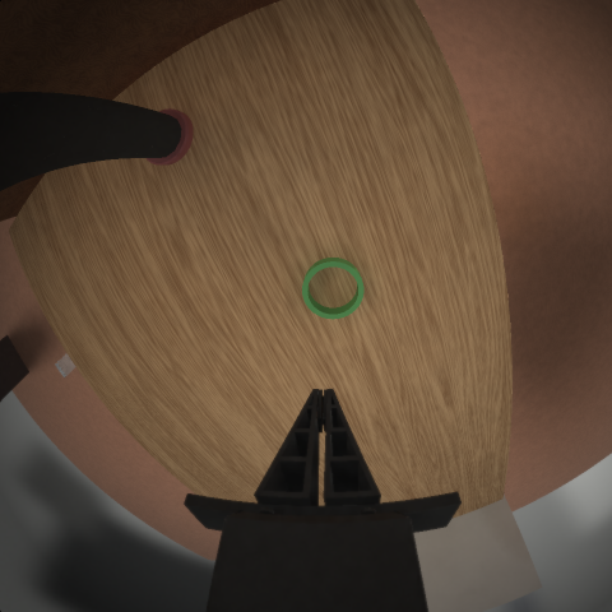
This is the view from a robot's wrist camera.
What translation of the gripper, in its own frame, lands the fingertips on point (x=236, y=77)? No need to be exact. Left 136 mm, then up 290 mm, then forward 297 mm
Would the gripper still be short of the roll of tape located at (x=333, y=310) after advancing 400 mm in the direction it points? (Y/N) N
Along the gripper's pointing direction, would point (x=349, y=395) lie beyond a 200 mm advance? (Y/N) Y
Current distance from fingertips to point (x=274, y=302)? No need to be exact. Around 323 mm
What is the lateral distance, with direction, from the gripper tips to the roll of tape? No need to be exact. Right 4 mm
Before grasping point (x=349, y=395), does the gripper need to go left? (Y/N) N
